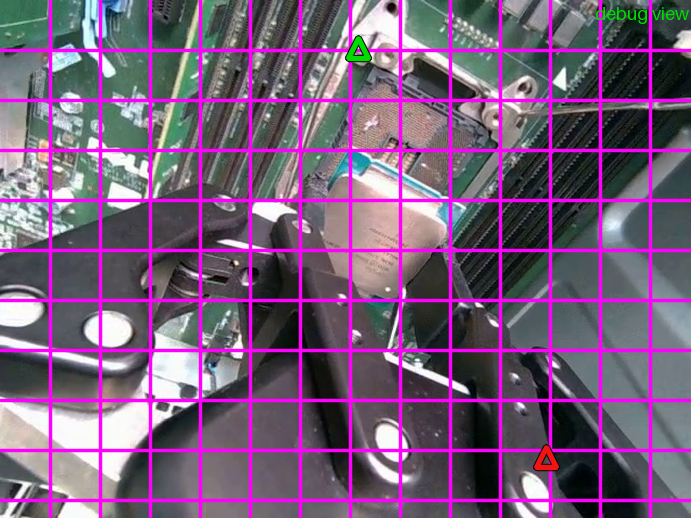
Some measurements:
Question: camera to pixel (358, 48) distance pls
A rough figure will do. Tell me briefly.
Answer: From the viewpoint of this photo, pixel (358, 48) is 15 centimeters away.

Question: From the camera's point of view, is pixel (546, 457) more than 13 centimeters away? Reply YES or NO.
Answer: NO

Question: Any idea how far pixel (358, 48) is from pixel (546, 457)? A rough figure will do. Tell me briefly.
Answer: The 3D distance between pixel (358, 48) and pixel (546, 457) comes to 13 centimeters.

